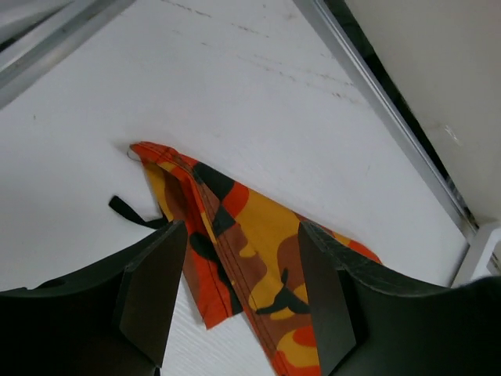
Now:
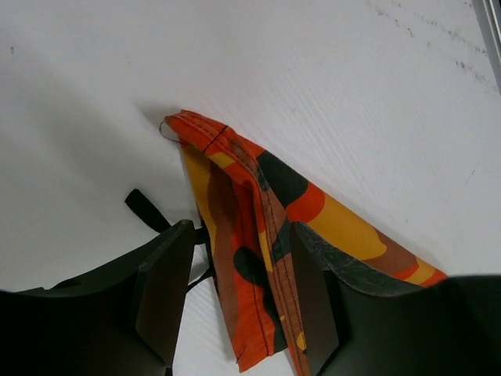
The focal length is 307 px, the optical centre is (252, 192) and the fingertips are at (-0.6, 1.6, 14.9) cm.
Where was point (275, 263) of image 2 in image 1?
[218, 237]
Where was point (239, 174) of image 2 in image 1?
[179, 173]
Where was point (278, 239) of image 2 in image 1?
[216, 218]
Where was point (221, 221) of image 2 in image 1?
[176, 213]
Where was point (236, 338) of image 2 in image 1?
[200, 302]
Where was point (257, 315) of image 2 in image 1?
[214, 283]
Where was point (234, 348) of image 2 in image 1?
[199, 309]
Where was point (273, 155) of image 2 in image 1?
[206, 164]
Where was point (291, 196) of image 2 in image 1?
[224, 192]
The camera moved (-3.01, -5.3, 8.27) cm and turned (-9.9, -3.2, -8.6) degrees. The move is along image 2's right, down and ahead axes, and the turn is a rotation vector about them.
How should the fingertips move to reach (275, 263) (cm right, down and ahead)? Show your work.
In image 1: (218, 237)
Lens distortion: small
Without the rotation = (218, 237) rotated by (9.9, 3.2, 8.6) degrees = (233, 180)
Disparity in y = 180 - 263 = -83 px
Pixels from centre = 180 - 192 = -12 px
Depth = (focal length * move down - pixels from centre * move ahead) / disparity = (307 * (-5.3) - (-12) * 8.27) / (-83) = (-1627.1 - (-99.24)) / (-83) = -1527.86 / (-83) = 18.4 cm
Right of the camera = (x - centre x) * depth / focal length = (275 - 252) * 18.4 / 307 = 1.4 cm
Down from the camera = (y - centre y) * depth / focal length = (263 - 192) * 18.4 / 307 = 4.3 cm
Offset = (right, down, depth) - fingertips = (1.4, 4.3, 18.4) - (-0.6, 1.6, 14.9) = (2.0, 2.7, 3.5) cm
If I closed now, would that point be between the fingertips? no
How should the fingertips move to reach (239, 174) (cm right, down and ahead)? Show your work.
In image 1: (179, 173)
Lens distortion: small
Without the rotation = (179, 173) rotated by (9.9, 3.2, 8.6) degrees = (203, 110)
Disparity in y = 110 - 174 = -64 px
Pixels from centre = 110 - 192 = -82 px
Depth = (focal length * move down - pixels from centre * move ahead) / disparity = (307 * (-5.3) - (-82) * 8.27) / (-64) = (-1627.1 - (-678.14)) / (-64) = -948.96 / (-64) = 14.8 cm
Right of the camera = (x - centre x) * depth / focal length = (239 - 252) * 14.8 / 307 = -0.6 cm
Down from the camera = (y - centre y) * depth / focal length = (174 - 192) * 14.8 / 307 = -0.9 cm
Offset = (right, down, depth) - fingertips = (-0.6, -0.9, 14.8) - (-0.6, 1.6, 14.9) = (0.0, -2.5, -0.1) cm
If I closed now, would that point be between the fingertips? no
